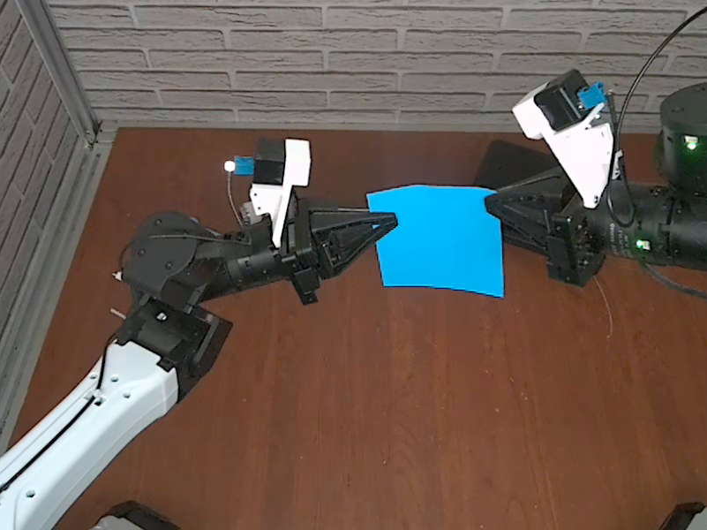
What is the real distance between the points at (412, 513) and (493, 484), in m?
0.11
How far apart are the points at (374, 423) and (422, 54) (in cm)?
63.0
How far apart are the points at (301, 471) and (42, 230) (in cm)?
63.0
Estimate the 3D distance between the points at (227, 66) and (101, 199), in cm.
32.5
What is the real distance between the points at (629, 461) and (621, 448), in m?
0.02
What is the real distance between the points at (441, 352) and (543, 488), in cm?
22.2
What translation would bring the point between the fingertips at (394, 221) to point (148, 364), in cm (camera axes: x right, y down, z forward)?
-20.7, 11.7, -5.4
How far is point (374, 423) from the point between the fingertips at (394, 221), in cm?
41.2
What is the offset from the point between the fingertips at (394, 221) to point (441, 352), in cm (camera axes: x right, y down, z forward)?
8.9, 21.1, 36.1
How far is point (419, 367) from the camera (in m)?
0.94
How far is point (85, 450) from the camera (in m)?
0.47
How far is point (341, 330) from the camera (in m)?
0.97
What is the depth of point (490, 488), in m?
0.83
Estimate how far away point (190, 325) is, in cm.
57.3
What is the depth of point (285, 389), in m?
0.91
